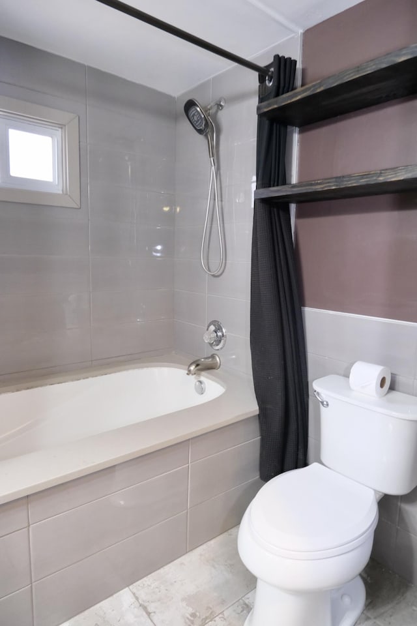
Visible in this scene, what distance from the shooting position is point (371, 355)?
1.58 metres

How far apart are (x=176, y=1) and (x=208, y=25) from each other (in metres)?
0.22

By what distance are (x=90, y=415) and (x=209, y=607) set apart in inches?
44.4

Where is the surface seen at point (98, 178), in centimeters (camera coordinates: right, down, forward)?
(-63, -77, 217)

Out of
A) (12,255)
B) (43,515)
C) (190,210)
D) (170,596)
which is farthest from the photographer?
(190,210)

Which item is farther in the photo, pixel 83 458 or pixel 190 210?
pixel 190 210

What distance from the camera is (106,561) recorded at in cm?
139

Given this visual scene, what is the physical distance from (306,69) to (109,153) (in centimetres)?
114

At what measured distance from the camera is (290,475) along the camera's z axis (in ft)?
4.74

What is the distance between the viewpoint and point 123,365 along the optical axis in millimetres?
2324

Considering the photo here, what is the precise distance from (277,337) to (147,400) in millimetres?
1033

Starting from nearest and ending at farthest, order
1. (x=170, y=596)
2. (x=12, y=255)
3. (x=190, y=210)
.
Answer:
(x=170, y=596) → (x=12, y=255) → (x=190, y=210)

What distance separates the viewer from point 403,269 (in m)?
1.48

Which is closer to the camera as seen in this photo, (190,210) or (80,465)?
(80,465)

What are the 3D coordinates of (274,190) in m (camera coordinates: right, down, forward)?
(0.28, -0.52, 1.61)

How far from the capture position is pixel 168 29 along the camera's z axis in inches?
54.9

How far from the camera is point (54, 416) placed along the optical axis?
203 cm

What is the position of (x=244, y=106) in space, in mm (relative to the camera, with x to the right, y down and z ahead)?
(191, -1087, 1990)

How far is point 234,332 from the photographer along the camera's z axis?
218 cm

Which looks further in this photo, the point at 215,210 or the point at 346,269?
the point at 215,210

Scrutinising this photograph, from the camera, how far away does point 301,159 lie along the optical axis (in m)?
1.78

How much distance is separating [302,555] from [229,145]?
1.91 metres
